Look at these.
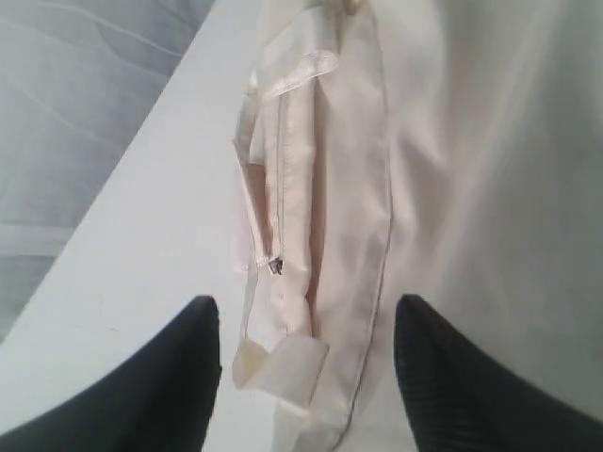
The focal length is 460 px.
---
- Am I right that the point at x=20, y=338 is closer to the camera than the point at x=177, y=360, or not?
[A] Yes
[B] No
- [B]
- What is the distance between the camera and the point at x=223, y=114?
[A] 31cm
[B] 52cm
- [B]
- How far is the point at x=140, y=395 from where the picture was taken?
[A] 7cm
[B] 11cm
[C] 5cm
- [A]
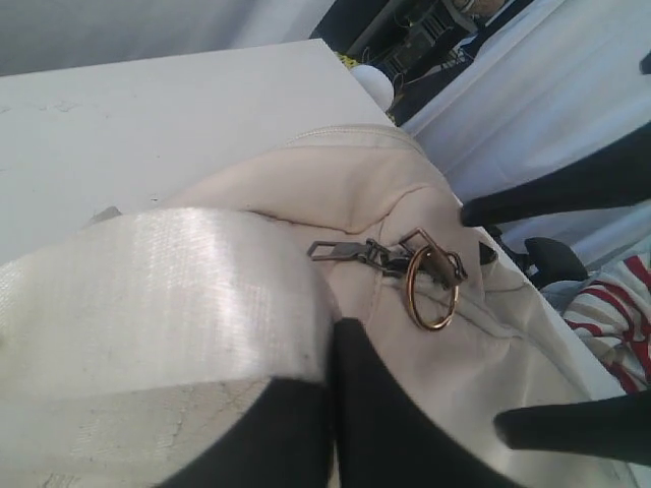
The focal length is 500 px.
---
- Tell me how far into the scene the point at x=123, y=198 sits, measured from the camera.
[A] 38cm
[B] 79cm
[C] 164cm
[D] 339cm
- [A]
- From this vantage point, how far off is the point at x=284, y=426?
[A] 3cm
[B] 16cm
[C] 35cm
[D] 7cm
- [D]
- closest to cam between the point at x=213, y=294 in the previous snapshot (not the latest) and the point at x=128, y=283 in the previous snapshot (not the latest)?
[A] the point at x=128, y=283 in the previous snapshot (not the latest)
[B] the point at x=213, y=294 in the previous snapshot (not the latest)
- [B]
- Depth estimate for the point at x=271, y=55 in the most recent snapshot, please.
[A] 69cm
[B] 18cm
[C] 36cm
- [A]
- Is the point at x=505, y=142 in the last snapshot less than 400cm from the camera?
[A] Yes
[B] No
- [A]
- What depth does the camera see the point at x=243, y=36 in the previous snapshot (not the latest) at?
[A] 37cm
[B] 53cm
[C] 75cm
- [B]
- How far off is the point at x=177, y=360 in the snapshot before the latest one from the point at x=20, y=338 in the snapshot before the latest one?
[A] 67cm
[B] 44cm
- [A]
